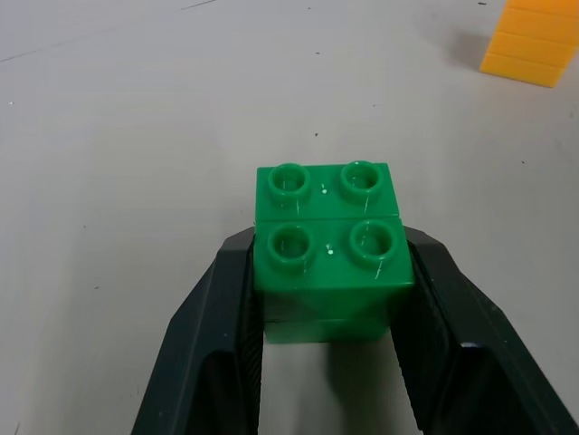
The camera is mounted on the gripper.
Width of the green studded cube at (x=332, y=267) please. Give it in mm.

about 33 mm

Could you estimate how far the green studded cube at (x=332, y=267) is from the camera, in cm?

about 7.4 cm

